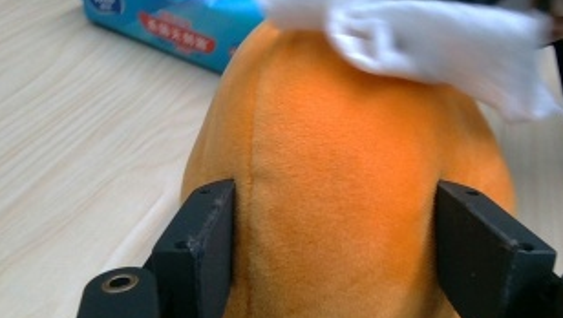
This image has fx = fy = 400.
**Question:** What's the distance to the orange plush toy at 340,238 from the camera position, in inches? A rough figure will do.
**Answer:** 3 inches.

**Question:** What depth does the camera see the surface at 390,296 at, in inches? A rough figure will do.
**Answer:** 3 inches.

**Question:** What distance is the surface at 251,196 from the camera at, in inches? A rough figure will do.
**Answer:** 3 inches.

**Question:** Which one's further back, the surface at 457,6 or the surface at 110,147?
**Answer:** The surface at 110,147.

